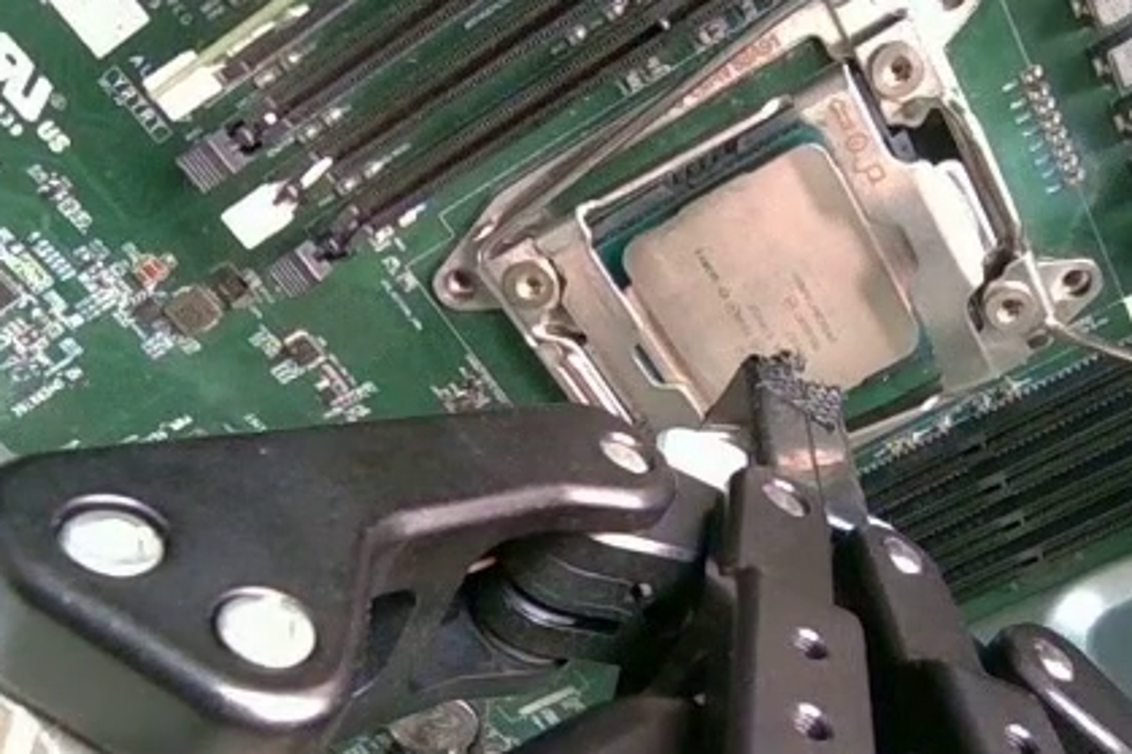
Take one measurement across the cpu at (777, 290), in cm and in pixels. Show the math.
Actual size ≈ 3.9 cm
Opposite edges: (670, 348), (873, 240)
Size in pixels = √((873 - 670)² + (348 - 240)²) = 230 px
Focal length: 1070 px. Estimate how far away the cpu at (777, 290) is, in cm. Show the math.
Distance from the camera = focal length × actual size / size in pixels = 1070 × 3.9 / 230 = 18.1 cm
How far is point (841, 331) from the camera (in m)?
0.186
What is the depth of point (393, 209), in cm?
17.8
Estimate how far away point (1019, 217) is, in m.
0.184
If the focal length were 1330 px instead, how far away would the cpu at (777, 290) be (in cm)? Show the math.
Distance from the camera = focal length × actual size / size in pixels = 1330 × 3.9 / 230 = 22.6 cm
